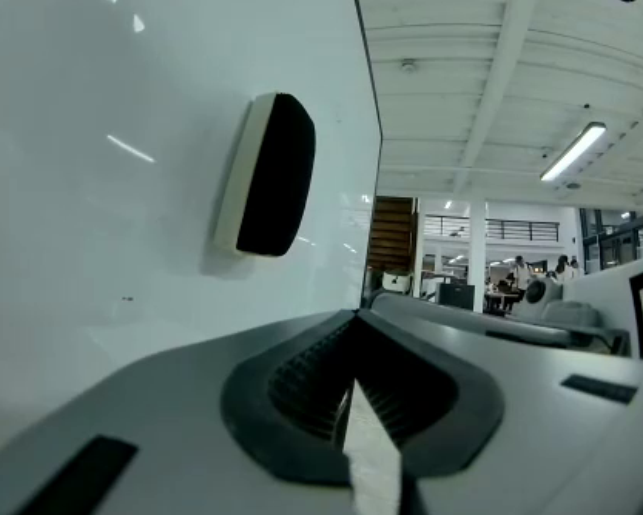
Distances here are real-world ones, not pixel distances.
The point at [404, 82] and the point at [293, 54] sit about 216 cm from each other.
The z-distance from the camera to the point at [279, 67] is 17 cm.
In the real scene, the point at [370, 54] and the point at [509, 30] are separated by 114 cm, point to point.
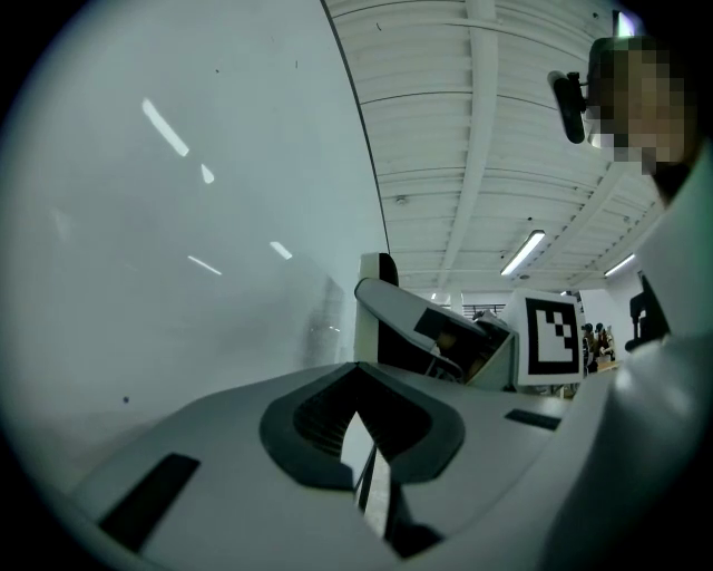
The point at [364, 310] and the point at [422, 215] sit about 238 cm from each other.
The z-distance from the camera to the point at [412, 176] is 162 cm.
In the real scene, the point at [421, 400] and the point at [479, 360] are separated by 7 cm, point to point.
